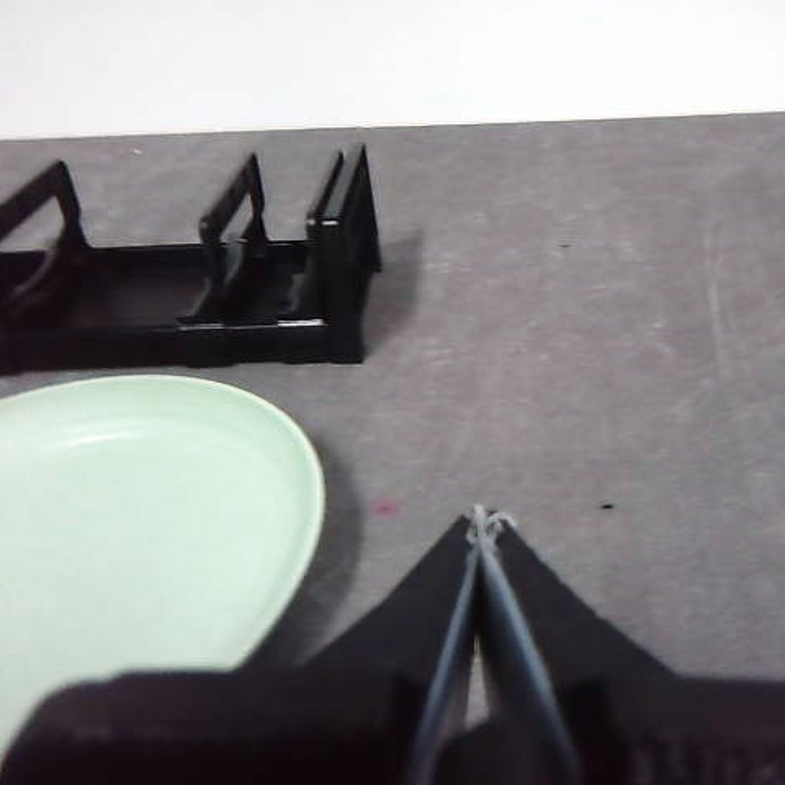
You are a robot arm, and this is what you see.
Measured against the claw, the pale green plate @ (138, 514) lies left.
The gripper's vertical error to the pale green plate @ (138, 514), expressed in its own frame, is 8 cm down.
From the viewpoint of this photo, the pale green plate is 30 cm away.
